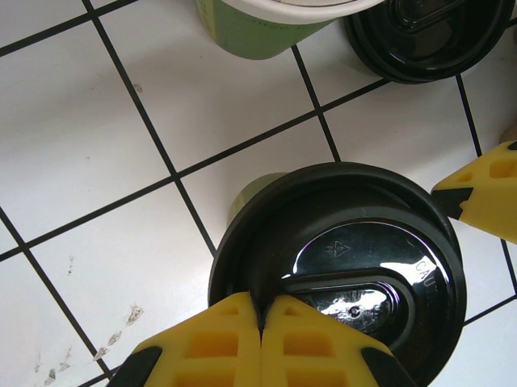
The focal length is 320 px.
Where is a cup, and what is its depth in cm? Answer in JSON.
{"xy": [252, 28], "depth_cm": 11.5}
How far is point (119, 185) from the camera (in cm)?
19.3
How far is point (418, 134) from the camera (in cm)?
21.8
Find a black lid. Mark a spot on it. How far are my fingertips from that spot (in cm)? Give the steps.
Where the fingertips would meet: at (261, 311), depth: about 9.4 cm
Black lid: at (409, 40), depth: about 18.8 cm
Forward = object depth - fingertip depth = 18.8 - 9.4 = 9.4 cm
Right of the fingertips: about 8.9 cm
Down from the fingertips: about -12.6 cm
Distance = sqrt(forward^2 + right^2 + down^2) = sqrt(9.4^2 + 8.9^2 + (-12.6)^2) = 18.1 cm
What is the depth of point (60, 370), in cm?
20.7
